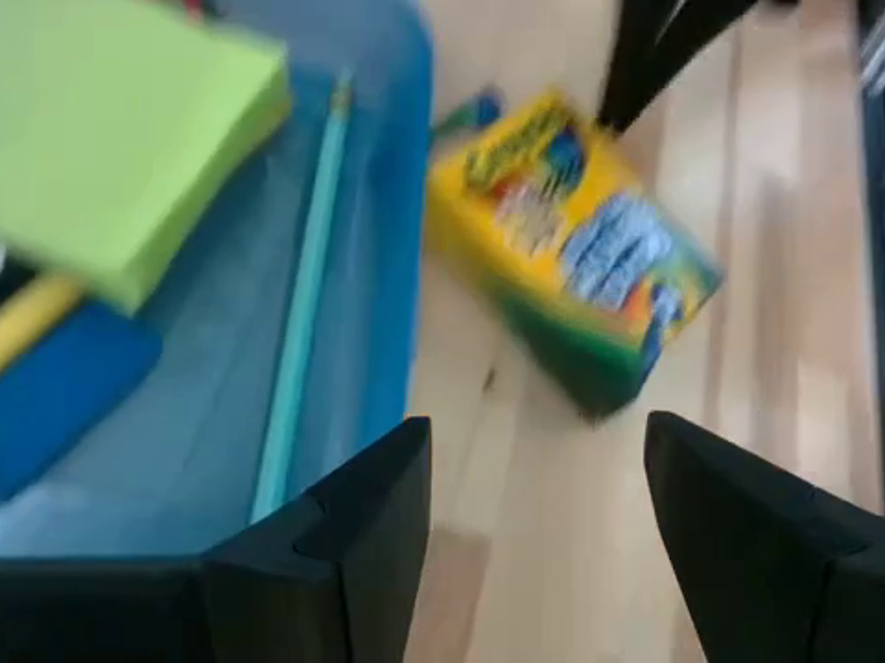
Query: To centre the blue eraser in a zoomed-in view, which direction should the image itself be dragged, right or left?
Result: right
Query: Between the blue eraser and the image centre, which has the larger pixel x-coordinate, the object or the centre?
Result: the centre
